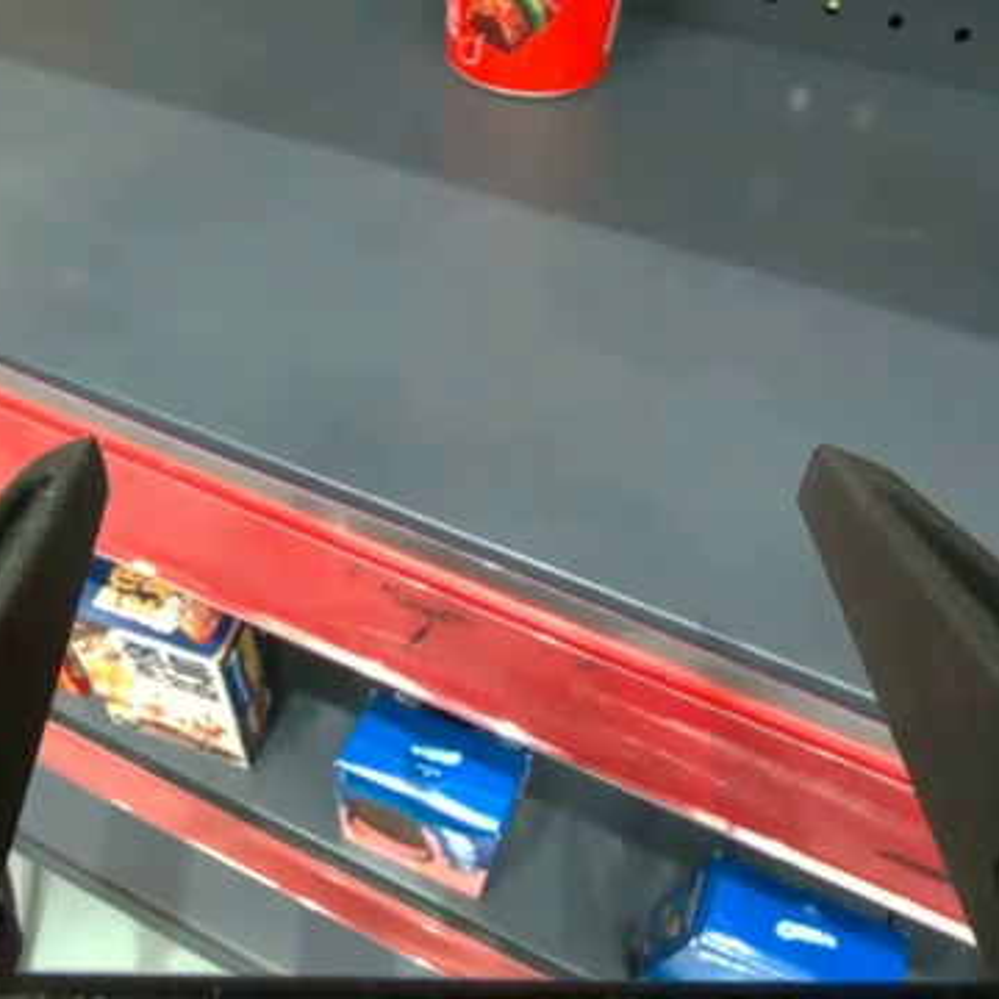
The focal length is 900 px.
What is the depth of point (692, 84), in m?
0.414
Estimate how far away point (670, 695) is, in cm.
26.4
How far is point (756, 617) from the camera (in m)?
0.260
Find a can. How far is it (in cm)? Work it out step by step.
Pixel: (525, 45)
Edge pixels: (448, 48), (609, 48)
Span in pixels = 609 - 448 = 161 px
Real span ≈ 7.1 cm
Depth = focal length × real span / span in pixels = 900 × 7.1 / 161 = 39.7 cm
